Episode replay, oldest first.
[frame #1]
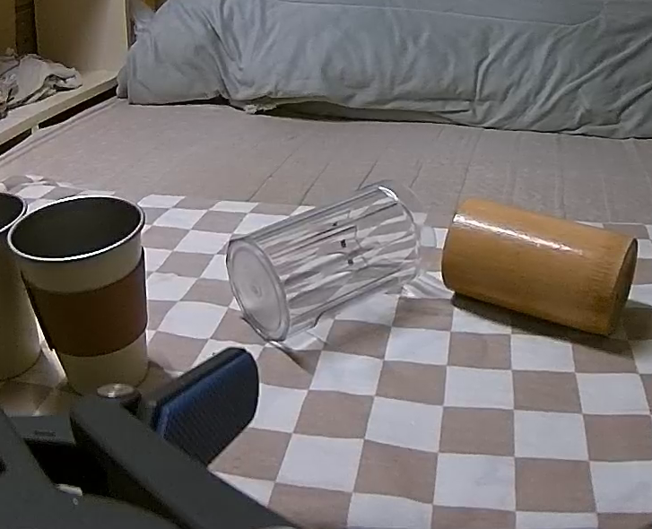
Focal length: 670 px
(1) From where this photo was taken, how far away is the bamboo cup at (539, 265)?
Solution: ~407mm.
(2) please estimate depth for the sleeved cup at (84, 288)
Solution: ~346mm.
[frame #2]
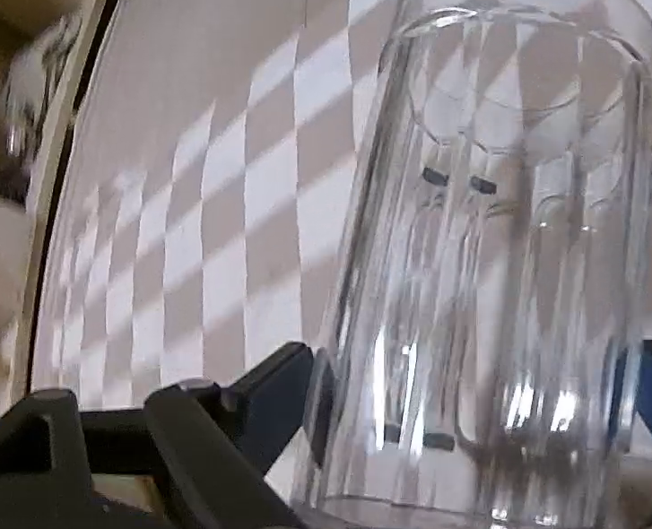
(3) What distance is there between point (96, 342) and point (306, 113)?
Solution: ~230mm.
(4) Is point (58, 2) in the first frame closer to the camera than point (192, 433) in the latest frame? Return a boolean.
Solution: False
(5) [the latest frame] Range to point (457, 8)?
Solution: ~105mm.
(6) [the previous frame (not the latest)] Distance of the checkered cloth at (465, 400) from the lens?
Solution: ~375mm.
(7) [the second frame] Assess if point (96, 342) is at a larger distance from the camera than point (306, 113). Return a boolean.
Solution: True
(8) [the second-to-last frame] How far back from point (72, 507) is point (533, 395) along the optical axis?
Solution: ~307mm.
